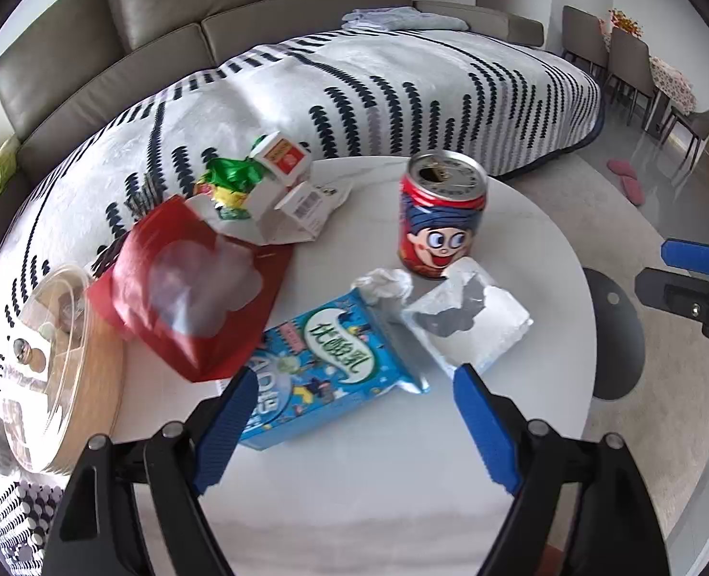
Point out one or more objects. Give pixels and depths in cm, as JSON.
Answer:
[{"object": "white table", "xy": [401, 461], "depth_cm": 17.2}]

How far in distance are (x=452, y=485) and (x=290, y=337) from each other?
0.150 m

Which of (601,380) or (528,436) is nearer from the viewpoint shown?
(528,436)

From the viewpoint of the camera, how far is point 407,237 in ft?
0.723

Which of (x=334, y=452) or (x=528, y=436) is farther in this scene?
(x=334, y=452)

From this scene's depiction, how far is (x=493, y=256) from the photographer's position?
25.3 cm

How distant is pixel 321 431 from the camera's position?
18.7 cm

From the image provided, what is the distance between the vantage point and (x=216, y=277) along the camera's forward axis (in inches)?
7.66

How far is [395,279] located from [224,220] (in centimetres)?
19.6

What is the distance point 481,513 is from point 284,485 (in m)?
0.138

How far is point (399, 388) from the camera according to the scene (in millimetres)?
199

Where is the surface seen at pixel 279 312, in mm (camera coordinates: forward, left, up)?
(239, 62, -20)

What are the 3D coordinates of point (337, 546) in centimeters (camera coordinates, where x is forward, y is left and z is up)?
(14.1, 1.2, -17.3)

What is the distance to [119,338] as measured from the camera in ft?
0.724

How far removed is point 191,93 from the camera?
1.725ft

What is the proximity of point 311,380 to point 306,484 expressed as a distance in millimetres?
80

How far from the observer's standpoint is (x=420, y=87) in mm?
459

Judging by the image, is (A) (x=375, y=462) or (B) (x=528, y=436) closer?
(B) (x=528, y=436)
